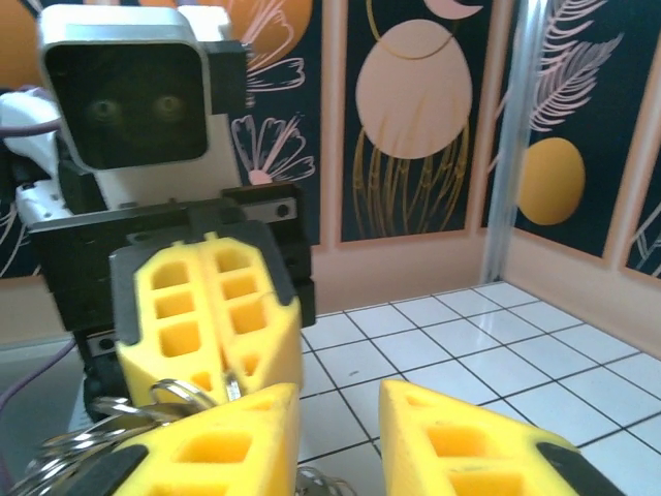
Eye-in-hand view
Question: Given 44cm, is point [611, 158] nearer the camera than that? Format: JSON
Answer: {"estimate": false}

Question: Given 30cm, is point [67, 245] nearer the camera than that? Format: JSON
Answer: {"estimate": true}

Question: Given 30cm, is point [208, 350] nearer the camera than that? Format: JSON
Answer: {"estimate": true}

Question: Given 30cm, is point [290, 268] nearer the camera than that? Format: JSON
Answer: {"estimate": true}

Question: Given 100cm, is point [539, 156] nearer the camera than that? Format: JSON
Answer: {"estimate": true}

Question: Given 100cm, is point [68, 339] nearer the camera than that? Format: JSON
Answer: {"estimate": true}

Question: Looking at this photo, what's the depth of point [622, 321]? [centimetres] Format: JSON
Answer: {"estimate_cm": 72.3}

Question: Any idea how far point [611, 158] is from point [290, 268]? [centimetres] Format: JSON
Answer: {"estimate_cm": 75.8}

